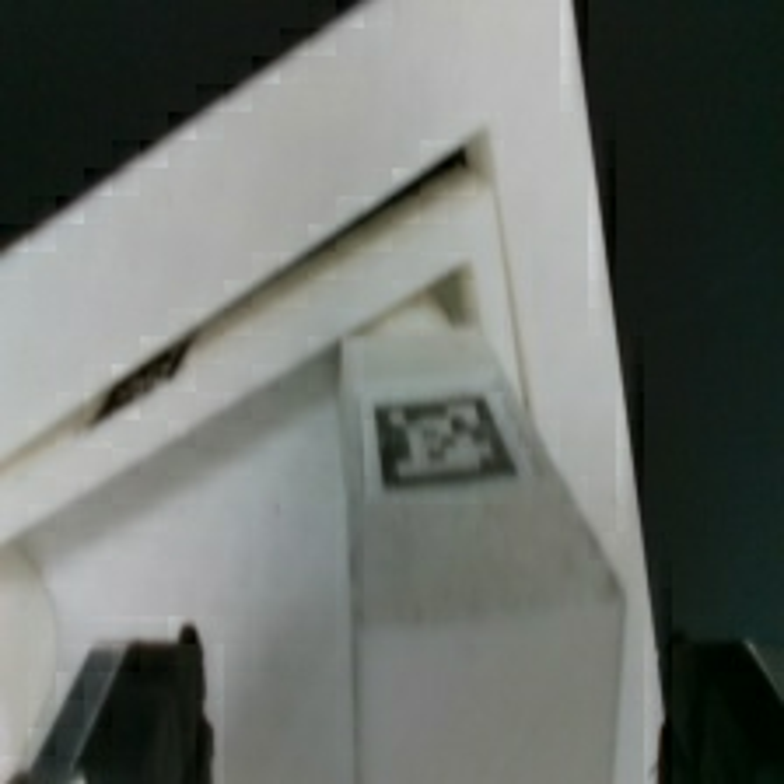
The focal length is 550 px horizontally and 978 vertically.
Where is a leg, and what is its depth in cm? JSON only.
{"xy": [449, 491], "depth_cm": 7.7}
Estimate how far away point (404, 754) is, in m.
0.06
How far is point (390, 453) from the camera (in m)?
0.08
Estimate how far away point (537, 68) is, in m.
0.11
